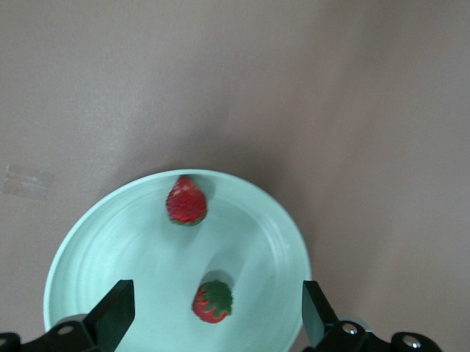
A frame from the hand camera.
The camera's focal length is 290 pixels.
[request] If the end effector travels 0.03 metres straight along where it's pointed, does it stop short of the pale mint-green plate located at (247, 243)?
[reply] Yes
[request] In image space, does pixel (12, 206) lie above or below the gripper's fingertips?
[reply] Pixel (12, 206) appears above the gripper's fingertips in the photo.
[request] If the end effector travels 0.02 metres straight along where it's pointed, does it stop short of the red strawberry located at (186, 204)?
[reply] Yes
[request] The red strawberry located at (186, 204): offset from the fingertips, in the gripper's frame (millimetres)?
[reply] It's 26 millimetres to the left, 40 millimetres up and 42 millimetres forward in the gripper's frame.
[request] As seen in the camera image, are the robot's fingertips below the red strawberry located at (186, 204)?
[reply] Yes.
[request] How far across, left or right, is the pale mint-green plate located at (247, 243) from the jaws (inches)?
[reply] 0.7 inches to the right or so.
